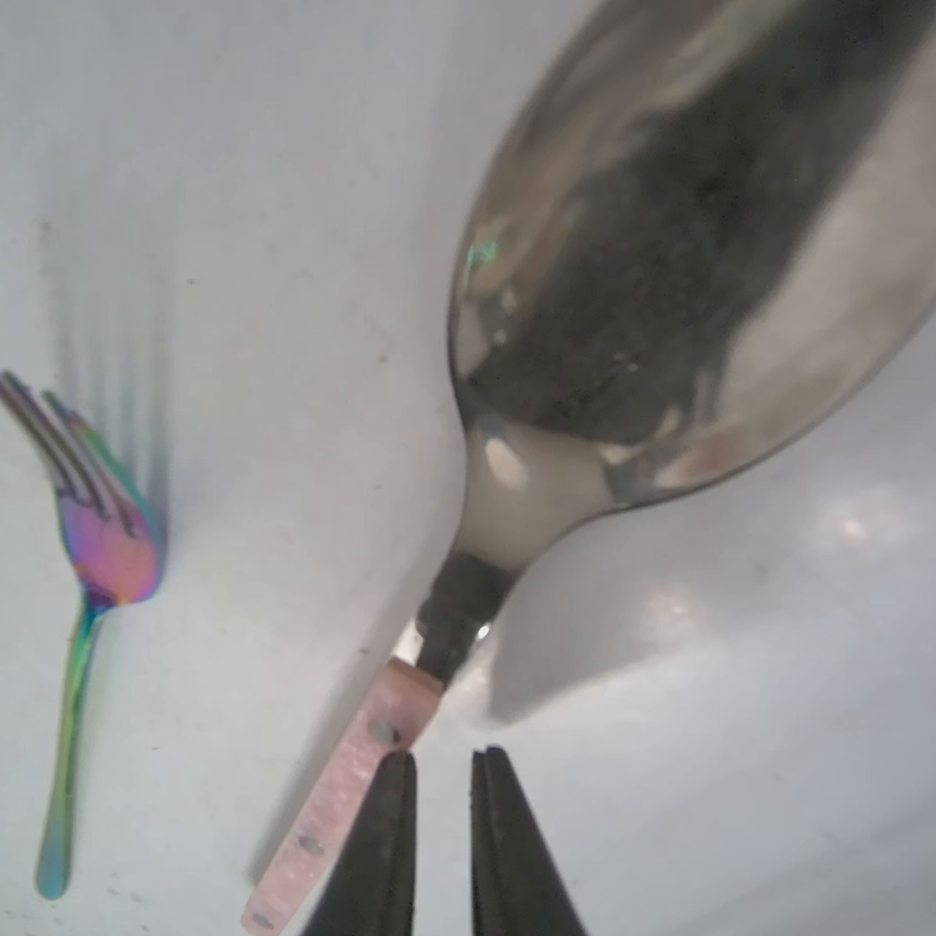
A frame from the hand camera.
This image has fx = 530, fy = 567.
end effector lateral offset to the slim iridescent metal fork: Left: 69mm
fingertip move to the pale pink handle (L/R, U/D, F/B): Left: 9mm / up: 16mm / forward: 1mm
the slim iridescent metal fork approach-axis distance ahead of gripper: 27mm
